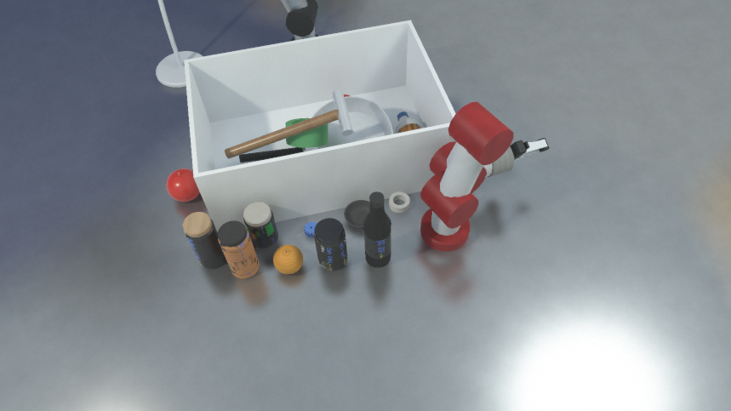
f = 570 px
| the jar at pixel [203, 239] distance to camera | 1.2 m. |
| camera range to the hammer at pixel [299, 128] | 1.3 m. |
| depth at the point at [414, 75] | 1.6 m. |
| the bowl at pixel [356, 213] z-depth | 1.4 m. |
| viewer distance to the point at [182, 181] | 1.4 m. |
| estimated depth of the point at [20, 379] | 1.2 m. |
